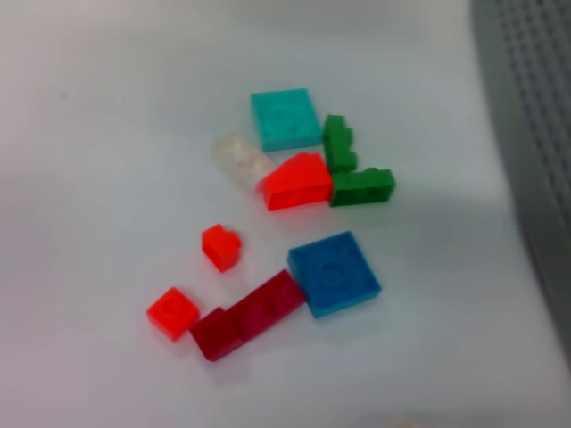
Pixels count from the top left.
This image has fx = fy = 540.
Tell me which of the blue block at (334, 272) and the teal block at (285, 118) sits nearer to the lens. blue block
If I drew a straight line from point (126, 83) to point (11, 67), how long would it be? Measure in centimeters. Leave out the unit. 6.0
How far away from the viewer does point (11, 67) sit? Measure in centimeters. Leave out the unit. 28.9
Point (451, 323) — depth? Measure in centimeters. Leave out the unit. 24.6
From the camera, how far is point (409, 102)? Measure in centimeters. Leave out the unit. 31.5
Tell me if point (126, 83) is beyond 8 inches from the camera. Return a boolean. True
